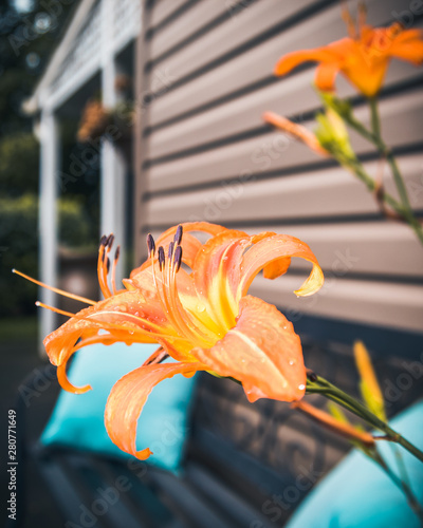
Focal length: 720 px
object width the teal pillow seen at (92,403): 0.42 m
